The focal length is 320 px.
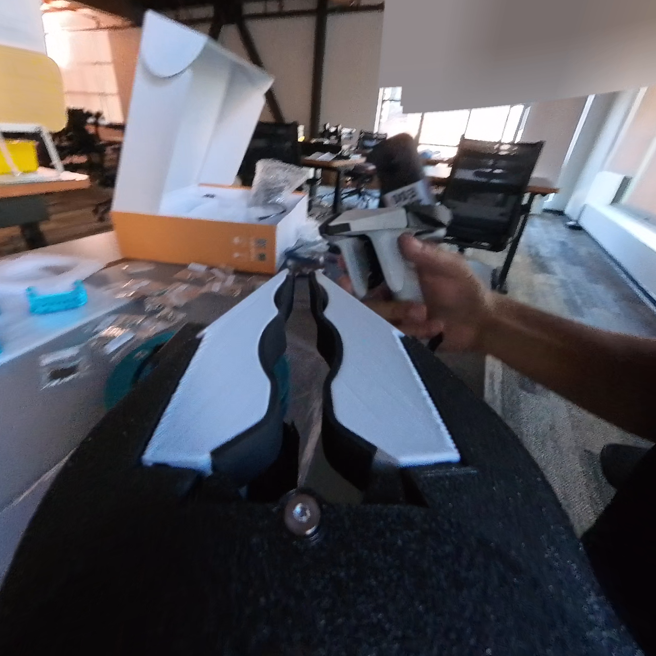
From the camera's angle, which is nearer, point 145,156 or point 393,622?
point 393,622

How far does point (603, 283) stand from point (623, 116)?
2913 mm

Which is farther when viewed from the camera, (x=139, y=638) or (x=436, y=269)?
(x=436, y=269)

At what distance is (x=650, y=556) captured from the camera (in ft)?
0.864

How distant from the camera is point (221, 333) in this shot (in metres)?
0.094

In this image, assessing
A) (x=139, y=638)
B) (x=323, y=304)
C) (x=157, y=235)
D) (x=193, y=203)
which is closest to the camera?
(x=139, y=638)

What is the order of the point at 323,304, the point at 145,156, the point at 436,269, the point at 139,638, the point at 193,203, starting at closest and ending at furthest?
1. the point at 139,638
2. the point at 323,304
3. the point at 436,269
4. the point at 145,156
5. the point at 193,203

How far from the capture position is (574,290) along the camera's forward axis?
8.832 feet

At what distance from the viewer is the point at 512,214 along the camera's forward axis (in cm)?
207.1

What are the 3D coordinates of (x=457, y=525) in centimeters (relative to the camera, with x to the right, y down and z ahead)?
(2.0, 3.0, 5.5)

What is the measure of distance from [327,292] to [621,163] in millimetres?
5429

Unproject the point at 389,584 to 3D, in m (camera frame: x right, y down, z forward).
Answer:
(0.008, 0.035, 0.048)

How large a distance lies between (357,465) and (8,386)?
14.48 inches

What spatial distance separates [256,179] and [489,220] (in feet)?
6.252

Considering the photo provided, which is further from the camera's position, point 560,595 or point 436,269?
point 436,269

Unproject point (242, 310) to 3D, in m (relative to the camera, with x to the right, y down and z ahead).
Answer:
(-0.029, -0.006, 0.105)

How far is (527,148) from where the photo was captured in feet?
6.036

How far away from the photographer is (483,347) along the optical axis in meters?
0.327

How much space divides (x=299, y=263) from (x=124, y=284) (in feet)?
0.896

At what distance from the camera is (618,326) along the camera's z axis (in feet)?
7.360

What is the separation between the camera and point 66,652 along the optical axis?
0.040 meters

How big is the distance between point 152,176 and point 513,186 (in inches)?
84.18

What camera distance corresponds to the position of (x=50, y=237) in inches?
102.94
